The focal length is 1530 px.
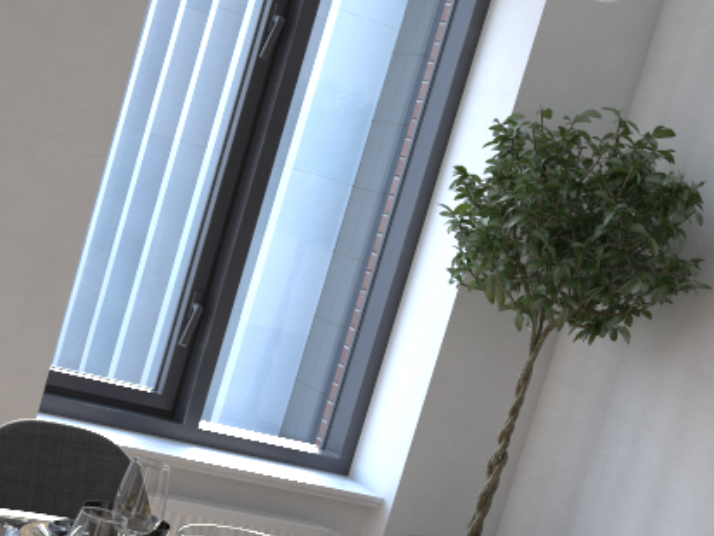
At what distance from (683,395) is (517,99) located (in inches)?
44.4

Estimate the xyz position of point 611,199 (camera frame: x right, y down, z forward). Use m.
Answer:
(0.72, -0.19, 4.46)

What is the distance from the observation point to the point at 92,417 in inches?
197

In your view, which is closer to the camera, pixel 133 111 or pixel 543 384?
pixel 133 111

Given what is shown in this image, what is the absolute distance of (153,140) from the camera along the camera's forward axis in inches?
201

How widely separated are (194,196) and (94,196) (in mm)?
683

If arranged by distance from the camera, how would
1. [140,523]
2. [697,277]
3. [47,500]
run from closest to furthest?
[140,523], [47,500], [697,277]

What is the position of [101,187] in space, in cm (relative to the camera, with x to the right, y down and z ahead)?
(-84, -26, 503)

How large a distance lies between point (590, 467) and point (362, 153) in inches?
53.4

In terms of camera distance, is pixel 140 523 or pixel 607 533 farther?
pixel 607 533

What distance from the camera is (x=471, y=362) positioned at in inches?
206

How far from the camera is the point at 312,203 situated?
5.39 m

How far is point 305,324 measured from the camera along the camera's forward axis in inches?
215

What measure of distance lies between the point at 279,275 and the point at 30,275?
44.2 inches

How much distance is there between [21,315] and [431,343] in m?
1.45

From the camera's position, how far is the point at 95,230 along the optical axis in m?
5.05

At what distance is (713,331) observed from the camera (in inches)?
186

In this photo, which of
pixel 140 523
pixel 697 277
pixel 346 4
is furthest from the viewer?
pixel 346 4

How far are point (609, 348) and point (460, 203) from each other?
0.70 meters

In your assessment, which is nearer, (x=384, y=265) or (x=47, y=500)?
(x=47, y=500)

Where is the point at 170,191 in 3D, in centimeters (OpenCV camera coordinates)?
(-63, -26, 515)

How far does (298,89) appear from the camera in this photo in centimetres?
530

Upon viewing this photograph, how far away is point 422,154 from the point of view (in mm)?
5477
